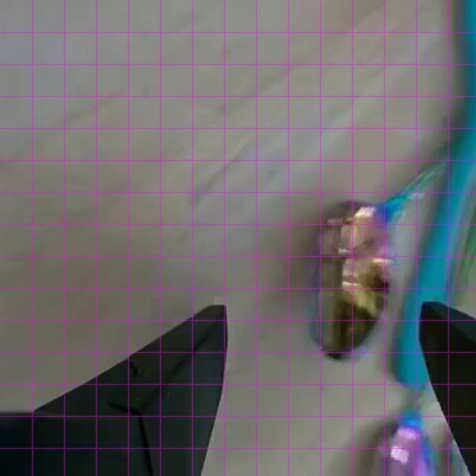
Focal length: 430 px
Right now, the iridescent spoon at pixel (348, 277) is 1.3 centimeters from the gripper tips.
